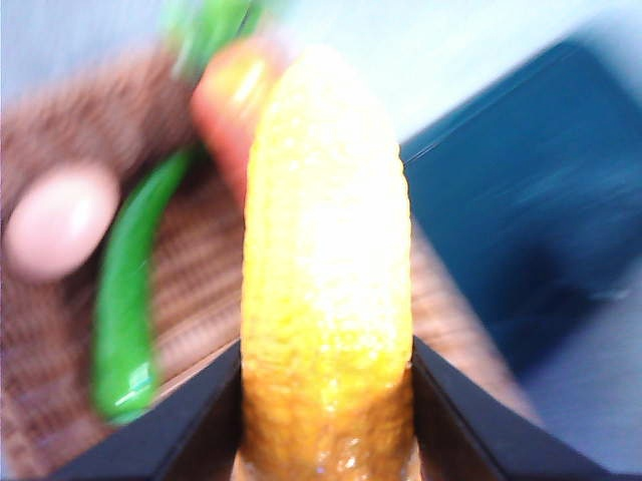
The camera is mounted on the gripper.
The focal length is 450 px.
(1) From this vantage point, how far off is the spot at pixel (126,465)? Use centimetres. Digits only.
Solution: 7
(2) the depth at the corn near (327,281)? Use centimetres. Digits only.
Solution: 9
(3) Which is at a greater distance from the camera, the spot at pixel (508,36) or the spot at pixel (615,417)?
Solution: spot at pixel (508,36)
(4) What is the true 3D distance from the corn near (327,281) to the spot at pixel (214,210)? Use centimetres. Digits only.
Solution: 20
